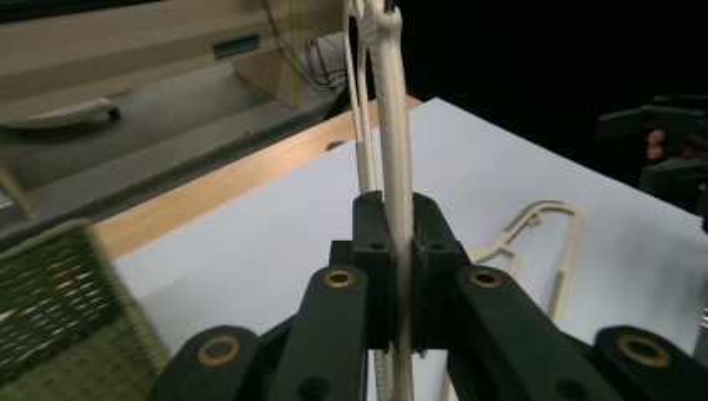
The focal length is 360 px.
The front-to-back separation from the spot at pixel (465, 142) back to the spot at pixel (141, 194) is 30.2 inches.
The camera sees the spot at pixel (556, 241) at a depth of 18.3 inches.
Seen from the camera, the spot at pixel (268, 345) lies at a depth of 2.7 inches.
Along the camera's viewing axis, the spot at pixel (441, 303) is 3.2 inches out.
